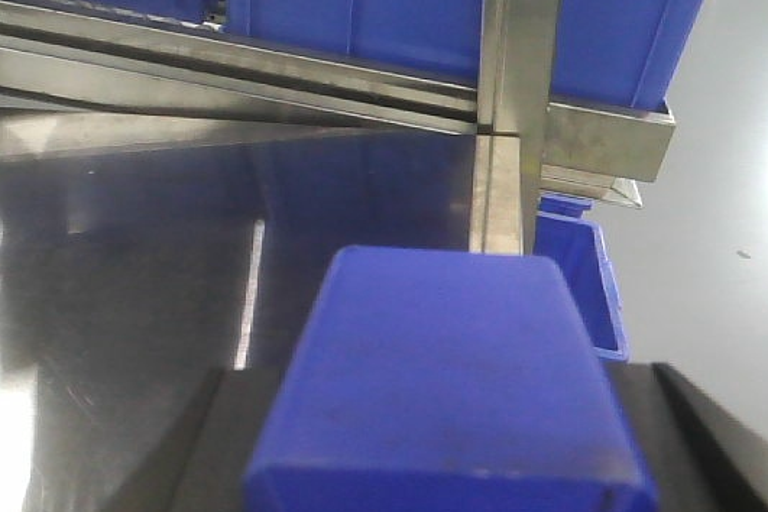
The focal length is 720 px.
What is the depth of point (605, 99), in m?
0.713
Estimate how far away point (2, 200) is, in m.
0.540
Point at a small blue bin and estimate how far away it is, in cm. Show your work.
Position in the image: (446, 446)
Opposite edges: (268, 418), (622, 418)
Size in the image = 622 - 268 = 354 px
Physical size: about 3.8 cm
Distance from the camera = focal length * physical size / size in the image = 720 * 3.8 / 354 = 7.7 cm
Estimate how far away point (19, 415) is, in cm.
36.7
